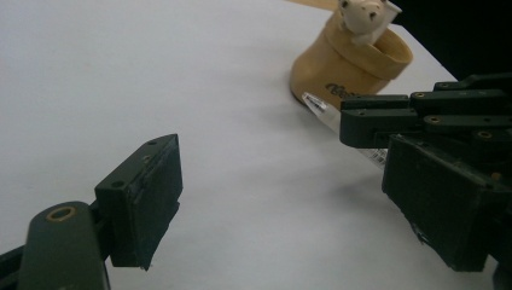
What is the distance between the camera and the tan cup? The picture puts the tan cup at a depth of 0.22 meters.
